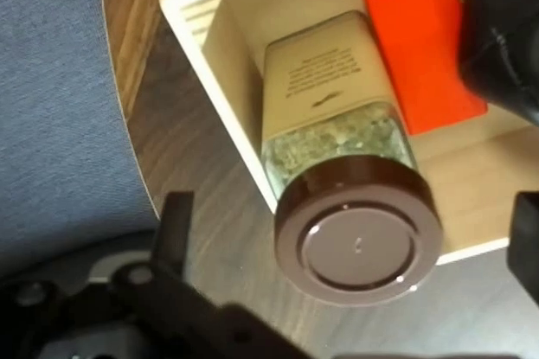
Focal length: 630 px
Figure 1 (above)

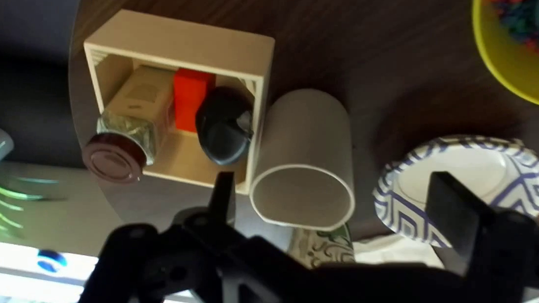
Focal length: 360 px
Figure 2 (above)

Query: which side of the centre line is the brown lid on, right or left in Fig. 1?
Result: Right
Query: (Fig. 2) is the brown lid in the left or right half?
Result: Left
